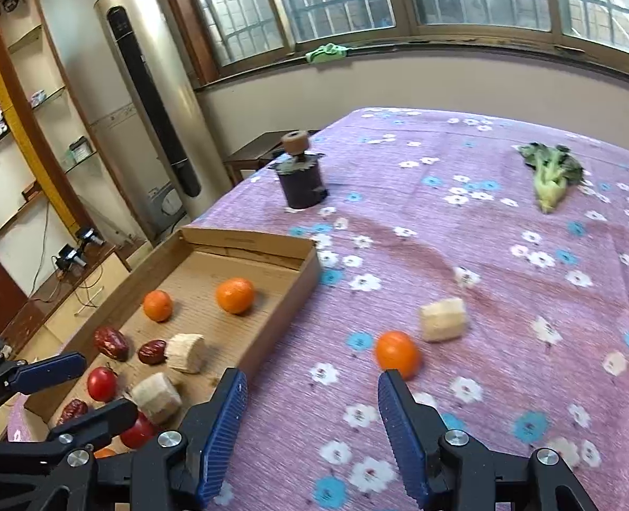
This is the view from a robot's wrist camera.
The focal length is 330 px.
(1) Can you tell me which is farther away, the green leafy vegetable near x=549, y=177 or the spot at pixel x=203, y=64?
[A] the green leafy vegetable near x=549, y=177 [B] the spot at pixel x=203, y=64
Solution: B
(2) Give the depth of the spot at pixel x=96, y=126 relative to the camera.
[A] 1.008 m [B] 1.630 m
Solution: B
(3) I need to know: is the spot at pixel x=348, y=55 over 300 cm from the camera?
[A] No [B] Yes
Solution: A
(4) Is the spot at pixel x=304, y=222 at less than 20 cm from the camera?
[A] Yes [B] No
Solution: B
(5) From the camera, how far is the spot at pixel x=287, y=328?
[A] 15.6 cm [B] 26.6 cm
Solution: B
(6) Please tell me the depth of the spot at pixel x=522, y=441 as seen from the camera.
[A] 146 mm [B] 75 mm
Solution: A
